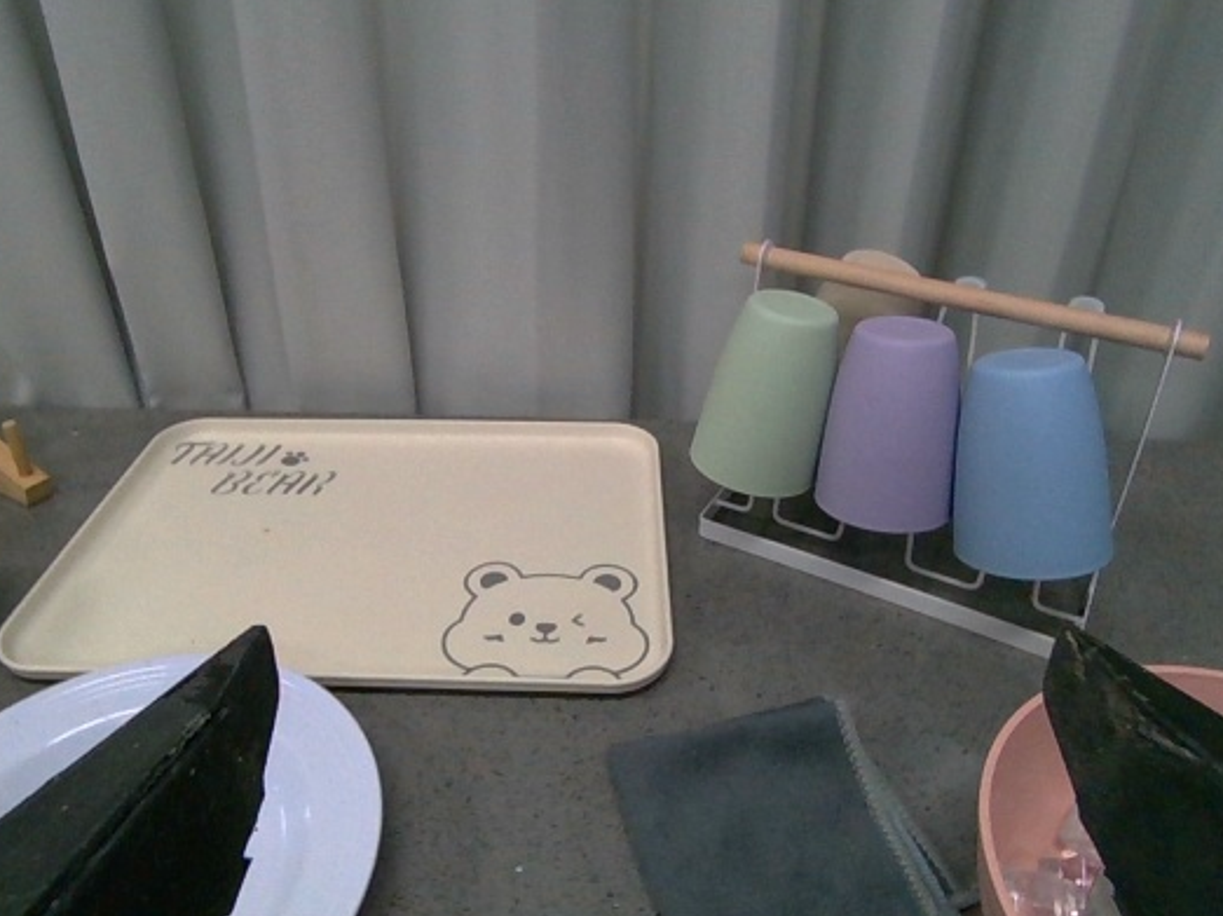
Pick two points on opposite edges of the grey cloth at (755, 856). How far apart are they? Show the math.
Actual span ≈ 12.1 cm
Edges: (648, 886), (908, 815)
Span in pixels = √((908 − 648)² + (886 − 815)²) = 270 px
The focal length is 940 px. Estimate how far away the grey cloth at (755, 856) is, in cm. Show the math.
Distance = focal length × actual span / span in pixels = 940 × 12.1 / 270 = 42.1 cm
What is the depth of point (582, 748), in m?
0.463
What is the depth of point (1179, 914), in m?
0.082
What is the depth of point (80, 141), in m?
0.642
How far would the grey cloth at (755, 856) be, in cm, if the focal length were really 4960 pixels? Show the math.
Distance = focal length × actual span / span in pixels = 4960 × 12.1 / 270 = 222.3 cm
